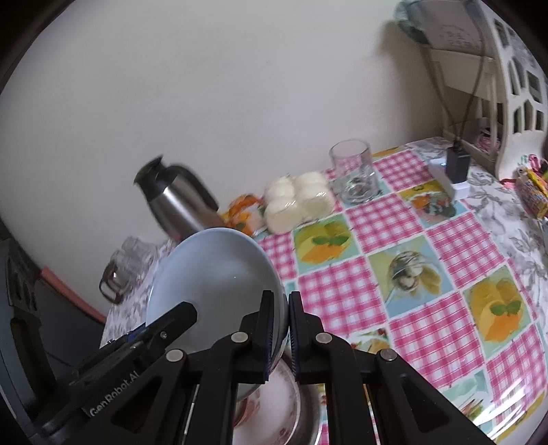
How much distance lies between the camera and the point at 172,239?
44.1 centimetres

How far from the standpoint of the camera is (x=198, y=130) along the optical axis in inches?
18.52

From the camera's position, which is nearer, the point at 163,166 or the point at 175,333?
the point at 175,333

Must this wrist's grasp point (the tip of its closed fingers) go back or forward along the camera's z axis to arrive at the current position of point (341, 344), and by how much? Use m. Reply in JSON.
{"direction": "back", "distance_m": 0.057}

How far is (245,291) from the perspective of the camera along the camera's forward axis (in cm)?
14.7

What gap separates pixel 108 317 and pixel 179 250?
0.761 metres

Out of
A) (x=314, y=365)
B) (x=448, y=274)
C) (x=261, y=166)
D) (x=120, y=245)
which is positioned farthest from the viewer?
(x=120, y=245)

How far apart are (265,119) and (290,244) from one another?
32.2 centimetres

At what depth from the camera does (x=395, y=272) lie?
293 mm

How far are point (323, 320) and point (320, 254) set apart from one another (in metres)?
0.126

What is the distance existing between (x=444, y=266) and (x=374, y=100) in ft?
1.487

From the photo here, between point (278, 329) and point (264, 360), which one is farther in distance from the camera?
point (278, 329)

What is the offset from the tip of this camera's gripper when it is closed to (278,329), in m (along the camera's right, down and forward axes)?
(-0.001, 0.012, -0.020)

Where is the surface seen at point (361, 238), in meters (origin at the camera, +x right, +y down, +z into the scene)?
(0.152, -0.005, 0.360)

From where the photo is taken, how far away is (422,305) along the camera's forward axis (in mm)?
241

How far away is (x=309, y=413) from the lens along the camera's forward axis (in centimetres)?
17.2

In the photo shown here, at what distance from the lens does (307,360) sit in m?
0.069

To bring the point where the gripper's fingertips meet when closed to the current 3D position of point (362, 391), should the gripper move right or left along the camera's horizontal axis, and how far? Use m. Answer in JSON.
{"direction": "right", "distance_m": 0.024}

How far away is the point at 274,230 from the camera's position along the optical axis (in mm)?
439

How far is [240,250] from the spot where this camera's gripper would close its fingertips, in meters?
0.043

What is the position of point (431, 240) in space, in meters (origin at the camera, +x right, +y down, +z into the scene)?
(0.263, -0.001, 0.291)

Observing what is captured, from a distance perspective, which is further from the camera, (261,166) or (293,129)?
(261,166)

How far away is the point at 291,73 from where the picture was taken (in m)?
0.388

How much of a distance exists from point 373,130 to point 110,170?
821mm

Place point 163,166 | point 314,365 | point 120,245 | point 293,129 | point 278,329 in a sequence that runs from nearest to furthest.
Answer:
point 314,365, point 278,329, point 163,166, point 293,129, point 120,245

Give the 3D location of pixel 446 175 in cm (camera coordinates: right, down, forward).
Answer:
(34.7, -13.6, 31.3)

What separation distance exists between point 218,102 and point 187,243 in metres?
0.448
